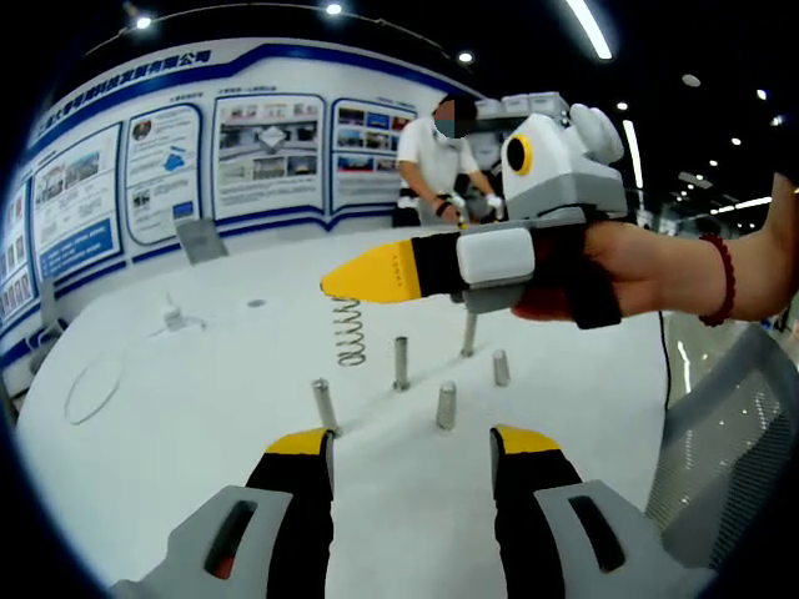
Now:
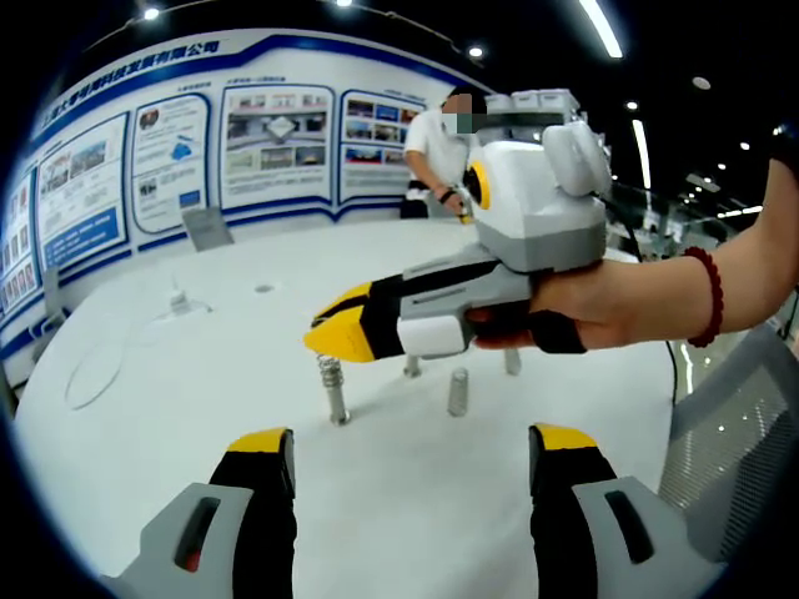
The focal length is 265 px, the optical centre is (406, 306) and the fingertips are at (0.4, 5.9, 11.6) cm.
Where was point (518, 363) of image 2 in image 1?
[507, 376]
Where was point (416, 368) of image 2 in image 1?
[405, 382]
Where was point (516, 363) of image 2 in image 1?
[505, 376]
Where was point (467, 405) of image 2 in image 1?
[455, 417]
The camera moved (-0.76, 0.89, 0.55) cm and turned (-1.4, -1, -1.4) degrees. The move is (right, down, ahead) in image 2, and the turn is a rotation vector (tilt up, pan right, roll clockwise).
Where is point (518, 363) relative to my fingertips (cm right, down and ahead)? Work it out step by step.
In image 1: (507, 376)
Lens distortion: small
Without the rotation = (507, 376) rotated by (1.4, 1, 1.4) degrees = (510, 372)
Shift in y = 372 - 363 = 9 px, too small to triangulate
Depth by eye ≈ 26.2 cm
Right of the camera ≈ 12.0 cm
Down from the camera ≈ 6.2 cm
Offset = (right, down, depth) - fingertips = (12.0, 6.2, 26.2) - (0.4, 5.9, 11.6) = (11.6, 0.3, 14.6) cm
Would the fingertips close on that exact spot? no
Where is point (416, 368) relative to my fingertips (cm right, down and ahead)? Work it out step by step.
In image 1: (405, 382)
Lens distortion: small
Without the rotation = (405, 382) rotated by (1.4, 1, 1.4) degrees = (408, 375)
Shift in x = 408 - 416 = -8 px, too small to triangulate
Depth by eye ≈ 25.4 cm
Right of the camera ≈ 0.9 cm
Down from the camera ≈ 6.1 cm
Offset = (right, down, depth) - fingertips = (0.9, 6.1, 25.4) - (0.4, 5.9, 11.6) = (0.5, 0.2, 13.8) cm
Would the fingertips close on that exact spot? no
